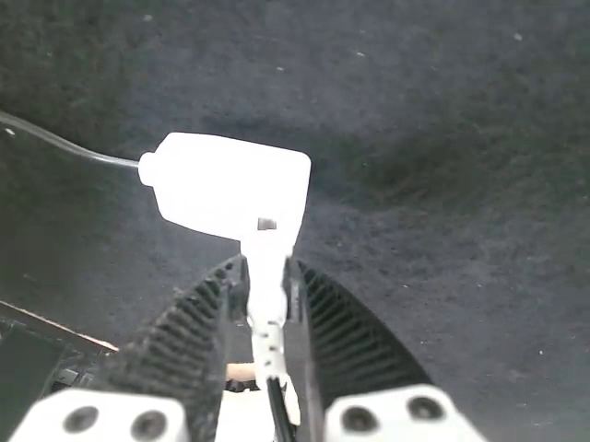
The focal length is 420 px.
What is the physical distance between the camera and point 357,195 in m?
0.16

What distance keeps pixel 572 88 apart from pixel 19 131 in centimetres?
18.9

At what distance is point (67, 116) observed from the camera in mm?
151

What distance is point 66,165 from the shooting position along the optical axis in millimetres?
166

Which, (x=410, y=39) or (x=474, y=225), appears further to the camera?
(x=474, y=225)

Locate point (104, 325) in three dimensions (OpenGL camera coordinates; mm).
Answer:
(-106, -64, -242)

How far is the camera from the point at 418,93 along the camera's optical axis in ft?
0.43

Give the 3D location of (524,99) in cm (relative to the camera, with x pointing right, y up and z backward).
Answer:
(7.2, 3.5, -12.8)

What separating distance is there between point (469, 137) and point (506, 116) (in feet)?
0.04

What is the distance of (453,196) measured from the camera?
154 mm

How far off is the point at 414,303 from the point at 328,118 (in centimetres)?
10.3

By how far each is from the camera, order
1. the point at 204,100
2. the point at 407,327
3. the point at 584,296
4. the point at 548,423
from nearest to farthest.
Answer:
the point at 204,100 < the point at 584,296 < the point at 407,327 < the point at 548,423

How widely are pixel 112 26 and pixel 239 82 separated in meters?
0.04

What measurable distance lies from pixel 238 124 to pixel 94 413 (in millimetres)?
99

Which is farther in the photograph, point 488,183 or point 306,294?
point 488,183

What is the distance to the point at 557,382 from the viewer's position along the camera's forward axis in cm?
22.4

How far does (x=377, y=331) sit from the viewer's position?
98mm

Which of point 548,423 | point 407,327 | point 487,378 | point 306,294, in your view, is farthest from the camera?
point 548,423

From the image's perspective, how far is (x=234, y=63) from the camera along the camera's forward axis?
0.13 metres

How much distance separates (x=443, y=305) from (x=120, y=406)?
15.6cm

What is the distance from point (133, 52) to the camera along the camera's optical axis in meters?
0.13

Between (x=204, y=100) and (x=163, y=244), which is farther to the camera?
(x=163, y=244)

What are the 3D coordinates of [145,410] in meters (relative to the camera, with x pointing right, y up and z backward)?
(-0.026, -0.035, -0.075)
